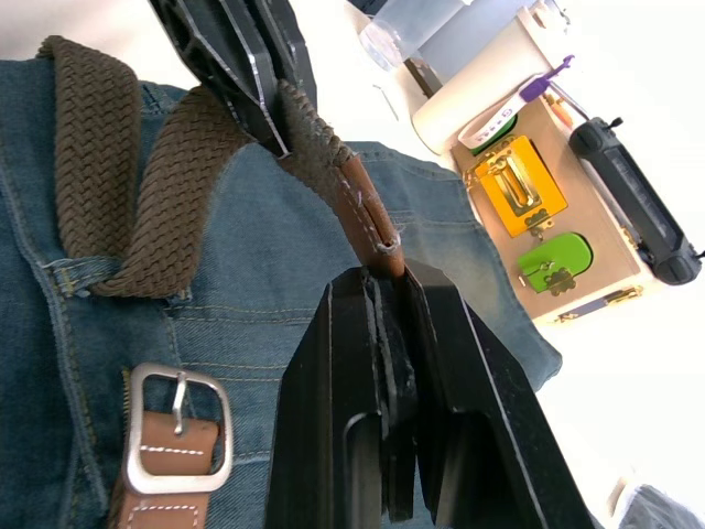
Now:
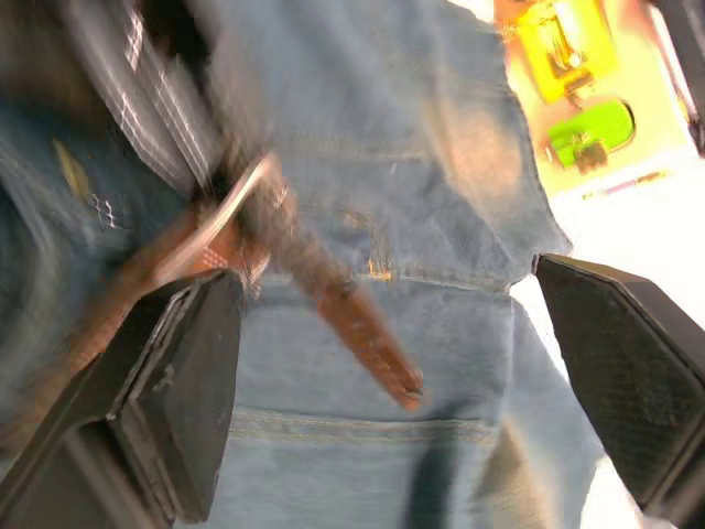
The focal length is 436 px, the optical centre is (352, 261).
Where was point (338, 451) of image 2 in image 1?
out of view
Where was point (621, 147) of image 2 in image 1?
[584, 271]
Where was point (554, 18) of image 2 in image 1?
[507, 168]
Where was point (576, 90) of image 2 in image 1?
[535, 224]
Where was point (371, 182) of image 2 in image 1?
hidden
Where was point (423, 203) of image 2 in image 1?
hidden
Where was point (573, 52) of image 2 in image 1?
[527, 194]
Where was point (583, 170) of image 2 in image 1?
[554, 292]
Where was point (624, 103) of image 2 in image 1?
[578, 234]
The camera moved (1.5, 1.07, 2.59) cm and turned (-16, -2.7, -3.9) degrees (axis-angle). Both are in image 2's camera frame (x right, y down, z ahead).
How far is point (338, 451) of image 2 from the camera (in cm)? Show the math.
In image 1: out of view, so can't triangulate
Depth by eye ≈ 20.1 cm
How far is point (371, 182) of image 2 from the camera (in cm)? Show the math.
In image 1: hidden, so can't triangulate
Depth by eye ≈ 25.6 cm
